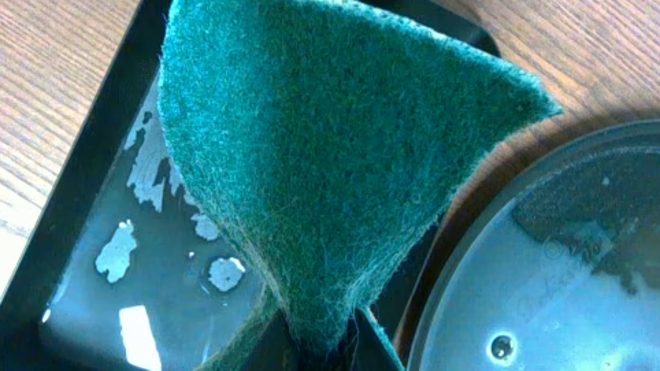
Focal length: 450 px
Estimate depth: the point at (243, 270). About 26.1 centimeters.
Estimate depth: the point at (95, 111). About 21.0 centimeters.
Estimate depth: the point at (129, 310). About 25.1 centimeters.
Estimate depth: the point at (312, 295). About 7.7 centimeters.
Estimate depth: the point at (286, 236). About 7.7 centimeters.
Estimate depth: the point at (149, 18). About 22.6 centimeters.
